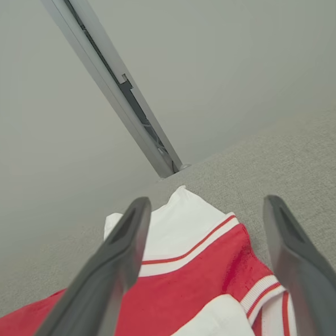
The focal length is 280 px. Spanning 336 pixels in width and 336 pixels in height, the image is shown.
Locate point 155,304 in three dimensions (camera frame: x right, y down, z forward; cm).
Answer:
(-1.0, 10.5, 21.3)

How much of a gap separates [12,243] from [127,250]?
33.44 inches

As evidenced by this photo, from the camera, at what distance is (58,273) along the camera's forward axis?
1.101 feet

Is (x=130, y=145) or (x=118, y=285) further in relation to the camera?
(x=130, y=145)

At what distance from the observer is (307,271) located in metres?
0.069

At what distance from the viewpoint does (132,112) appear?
681mm

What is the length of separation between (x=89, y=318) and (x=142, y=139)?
2.133ft

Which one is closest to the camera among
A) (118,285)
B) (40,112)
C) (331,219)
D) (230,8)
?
(118,285)

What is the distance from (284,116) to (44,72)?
1.812 ft

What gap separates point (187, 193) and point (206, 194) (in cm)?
2.3

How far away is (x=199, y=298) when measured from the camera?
0.643 ft

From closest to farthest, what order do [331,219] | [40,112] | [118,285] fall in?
1. [118,285]
2. [331,219]
3. [40,112]

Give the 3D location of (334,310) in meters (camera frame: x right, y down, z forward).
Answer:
(0.038, 0.032, 0.058)

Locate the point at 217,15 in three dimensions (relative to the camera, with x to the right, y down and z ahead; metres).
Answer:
(0.104, -0.317, 0.588)

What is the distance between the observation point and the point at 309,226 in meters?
0.212

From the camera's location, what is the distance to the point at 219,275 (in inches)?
7.77

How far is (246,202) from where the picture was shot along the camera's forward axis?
27.1 cm

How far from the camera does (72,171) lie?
0.725m

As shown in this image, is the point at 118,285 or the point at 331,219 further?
the point at 331,219

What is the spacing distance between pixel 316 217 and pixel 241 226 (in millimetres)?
63

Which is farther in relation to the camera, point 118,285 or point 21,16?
point 21,16

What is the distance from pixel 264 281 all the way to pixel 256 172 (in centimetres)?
15.3

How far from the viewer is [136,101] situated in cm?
67.2
